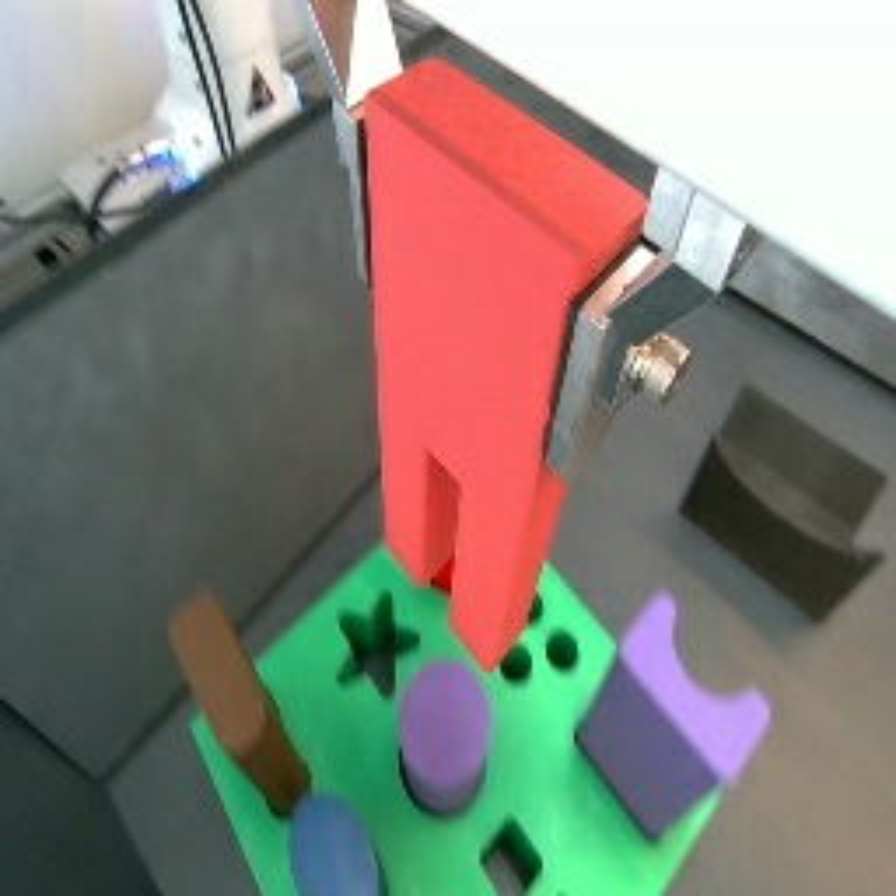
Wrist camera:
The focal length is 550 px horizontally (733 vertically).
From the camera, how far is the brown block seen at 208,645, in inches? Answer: 9.9
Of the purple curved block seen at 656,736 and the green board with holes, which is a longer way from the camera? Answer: green board with holes
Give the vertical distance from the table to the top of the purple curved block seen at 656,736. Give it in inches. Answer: 5.9
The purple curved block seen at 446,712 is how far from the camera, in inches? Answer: 11.4
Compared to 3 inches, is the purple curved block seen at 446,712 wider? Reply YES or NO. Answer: NO.
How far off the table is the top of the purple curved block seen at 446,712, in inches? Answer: 3.9
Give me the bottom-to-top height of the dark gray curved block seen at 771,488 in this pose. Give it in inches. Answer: 2.5
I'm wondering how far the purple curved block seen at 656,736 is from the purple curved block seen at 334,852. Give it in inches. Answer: 6.1
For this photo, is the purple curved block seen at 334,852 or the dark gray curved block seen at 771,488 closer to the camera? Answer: purple curved block
